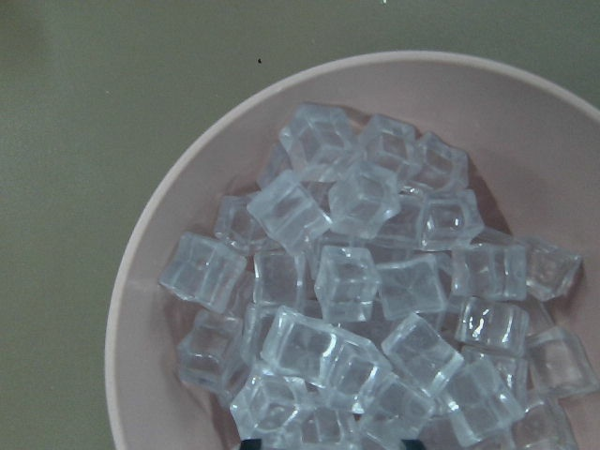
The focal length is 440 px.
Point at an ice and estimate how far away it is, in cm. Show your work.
Pixel: (202, 272)
Edges: (173, 257), (233, 285)
Apparent span = sqrt((233 - 173)**2 + (285 - 257)**2) = 66 px
Physical span ~ 2.6 cm
Distance from the camera = focal length * physical span / apparent span = 440 * 2.6 / 66 = 17.3 cm
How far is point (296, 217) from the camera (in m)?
0.164
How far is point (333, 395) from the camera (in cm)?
16.2
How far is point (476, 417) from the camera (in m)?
0.159
